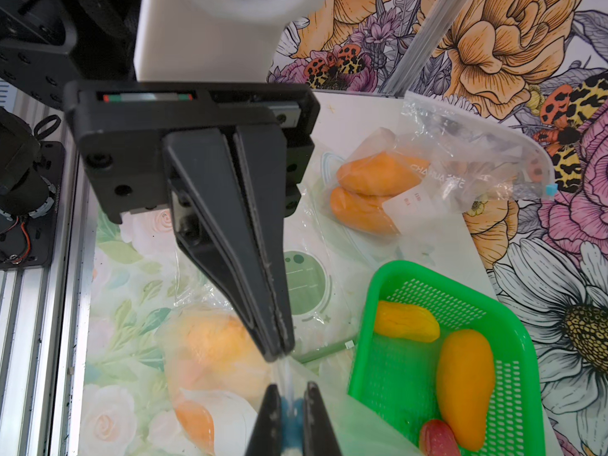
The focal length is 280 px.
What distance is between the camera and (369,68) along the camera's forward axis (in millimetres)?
697

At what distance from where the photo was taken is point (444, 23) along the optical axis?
2.027 feet

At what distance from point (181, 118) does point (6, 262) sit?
43.8cm

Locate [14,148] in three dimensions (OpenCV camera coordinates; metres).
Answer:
(-0.330, -0.085, 0.305)

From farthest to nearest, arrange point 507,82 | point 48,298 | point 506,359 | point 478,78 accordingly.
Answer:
1. point 478,78
2. point 507,82
3. point 506,359
4. point 48,298

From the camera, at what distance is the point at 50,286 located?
361 mm

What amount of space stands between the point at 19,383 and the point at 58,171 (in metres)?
0.28

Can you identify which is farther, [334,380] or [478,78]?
[478,78]

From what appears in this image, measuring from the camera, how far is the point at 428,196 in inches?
15.75

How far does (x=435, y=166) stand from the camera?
1.217 feet

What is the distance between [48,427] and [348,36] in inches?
31.10

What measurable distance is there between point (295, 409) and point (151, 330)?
0.36 meters

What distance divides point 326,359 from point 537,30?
0.59 meters

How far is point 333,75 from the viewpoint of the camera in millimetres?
694

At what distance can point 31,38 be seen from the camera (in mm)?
142

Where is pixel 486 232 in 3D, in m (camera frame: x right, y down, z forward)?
(0.357, 0.010, 0.570)

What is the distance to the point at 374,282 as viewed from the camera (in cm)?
39.3

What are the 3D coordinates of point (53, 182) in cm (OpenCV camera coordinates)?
(-38.6, -6.5, 41.3)

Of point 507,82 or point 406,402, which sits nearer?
point 406,402

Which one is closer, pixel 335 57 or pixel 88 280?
pixel 88 280

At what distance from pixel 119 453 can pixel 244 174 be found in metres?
0.39

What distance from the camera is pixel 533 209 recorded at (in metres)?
0.49

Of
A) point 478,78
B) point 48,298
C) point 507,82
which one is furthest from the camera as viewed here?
point 478,78
